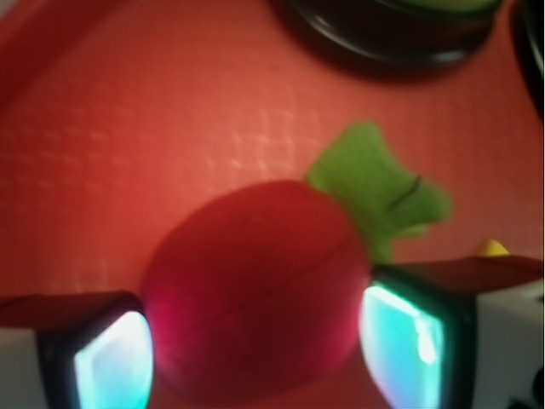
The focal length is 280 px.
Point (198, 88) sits 0.090 m from the camera.
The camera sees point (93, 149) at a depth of 0.088 m.
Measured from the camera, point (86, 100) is 0.089 m away.
